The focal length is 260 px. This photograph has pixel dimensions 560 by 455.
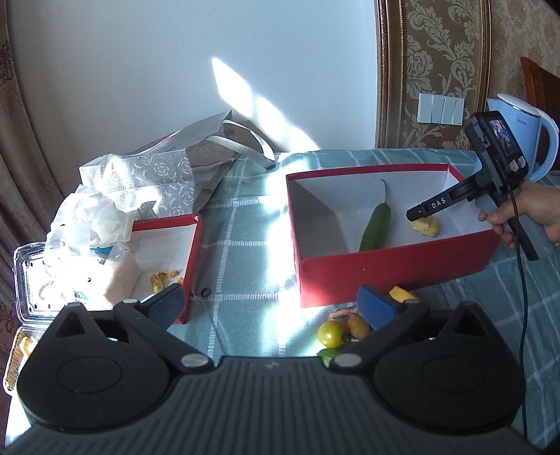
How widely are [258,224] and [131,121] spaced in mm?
620

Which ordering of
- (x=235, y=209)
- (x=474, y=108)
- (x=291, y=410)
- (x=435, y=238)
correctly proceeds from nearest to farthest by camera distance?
(x=291, y=410), (x=435, y=238), (x=235, y=209), (x=474, y=108)

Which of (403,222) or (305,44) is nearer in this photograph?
(403,222)

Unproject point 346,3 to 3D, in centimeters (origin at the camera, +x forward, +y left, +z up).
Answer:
(49.5, -20.2, 58.9)

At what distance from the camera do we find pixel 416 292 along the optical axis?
1.026ft

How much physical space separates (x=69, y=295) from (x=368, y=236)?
459 mm

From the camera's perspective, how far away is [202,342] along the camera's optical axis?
0.301 metres

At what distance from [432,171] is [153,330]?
18.78 inches

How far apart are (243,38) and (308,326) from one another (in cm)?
70.2

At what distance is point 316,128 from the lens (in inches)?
30.08

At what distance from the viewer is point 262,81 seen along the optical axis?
26.31 inches

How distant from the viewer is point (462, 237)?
25.6 cm

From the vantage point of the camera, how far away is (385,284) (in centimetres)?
29.8

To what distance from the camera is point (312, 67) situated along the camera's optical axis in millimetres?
633

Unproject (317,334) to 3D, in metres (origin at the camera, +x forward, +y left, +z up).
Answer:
(0.294, -0.056, -0.137)

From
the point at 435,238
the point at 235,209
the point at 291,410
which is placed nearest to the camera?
the point at 291,410

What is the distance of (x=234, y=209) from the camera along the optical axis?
0.497 m

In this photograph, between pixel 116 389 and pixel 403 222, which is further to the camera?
pixel 403 222

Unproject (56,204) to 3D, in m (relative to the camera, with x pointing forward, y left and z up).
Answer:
(0.857, 0.942, 0.078)

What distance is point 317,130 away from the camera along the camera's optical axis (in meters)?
0.768

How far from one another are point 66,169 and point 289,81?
94.4cm

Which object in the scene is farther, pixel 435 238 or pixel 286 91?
pixel 286 91

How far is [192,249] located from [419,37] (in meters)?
0.743
